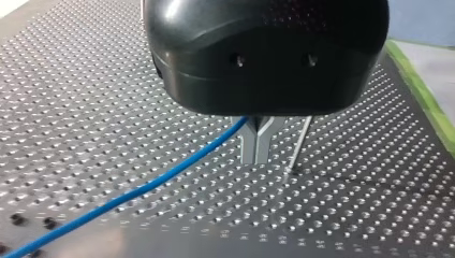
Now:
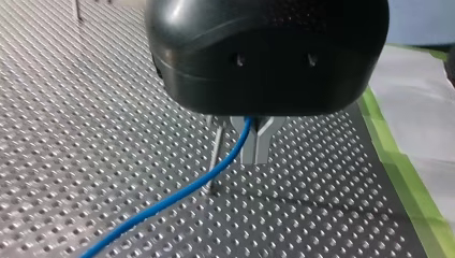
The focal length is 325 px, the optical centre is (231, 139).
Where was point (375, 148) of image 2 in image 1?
[440, 139]
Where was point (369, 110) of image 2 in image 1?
[428, 104]
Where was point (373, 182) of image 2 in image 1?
[444, 168]
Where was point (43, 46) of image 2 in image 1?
[118, 45]
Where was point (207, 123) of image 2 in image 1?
hidden
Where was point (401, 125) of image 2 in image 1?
out of view
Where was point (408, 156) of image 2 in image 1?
out of view
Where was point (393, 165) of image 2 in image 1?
out of view
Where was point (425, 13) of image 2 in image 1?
out of view
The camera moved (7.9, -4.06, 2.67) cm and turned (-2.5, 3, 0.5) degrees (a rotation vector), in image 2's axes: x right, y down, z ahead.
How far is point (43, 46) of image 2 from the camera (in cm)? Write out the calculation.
Match in image 1: (118, 45)
Lens distortion: small
Corrected for the turn = (118, 45) rotated by (2.5, -3, -0.5) degrees = (96, 28)
Parallax in x = 96 - 43 = 53 px
Pixels from centre = 96 - 231 = -135 px
Depth = (focal length * move right - pixels from centre * move ahead) / parallax = (325 * 7.9 - (-135) * 2.67) / 53 = (2567.5 - (-360.45)) / 53 = 2927.95 / 53 = 55.2 cm
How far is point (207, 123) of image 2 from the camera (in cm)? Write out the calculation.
Match in image 1: hidden, so can't triangulate
Depth ~ 48.2 cm
